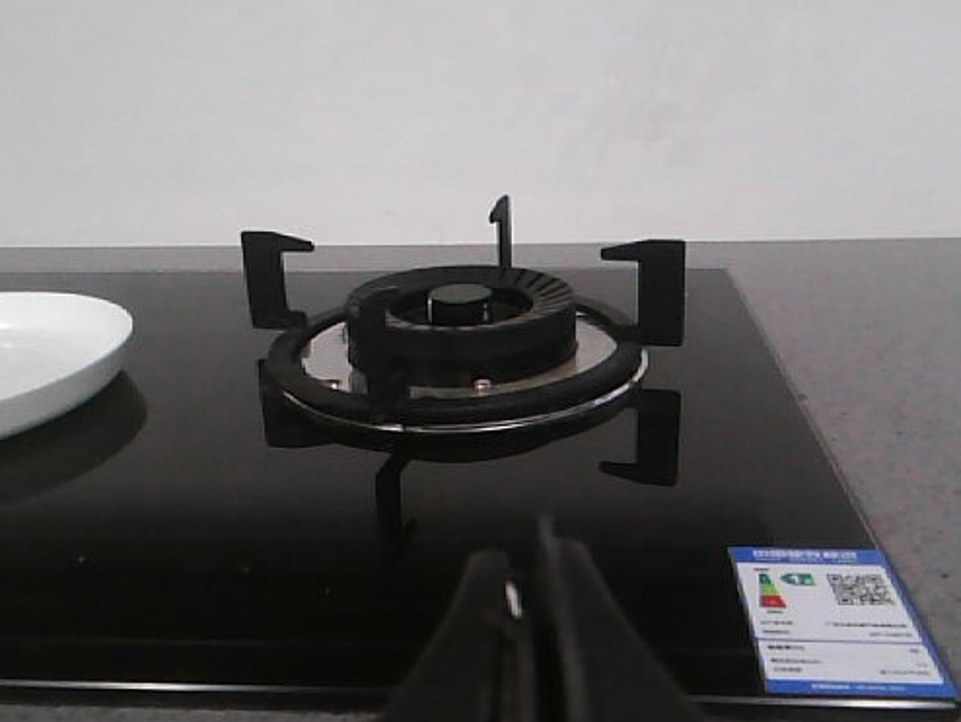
L/R of the plate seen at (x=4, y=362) w.r.t. gripper = left
depth of the plate (centimetres) = 47
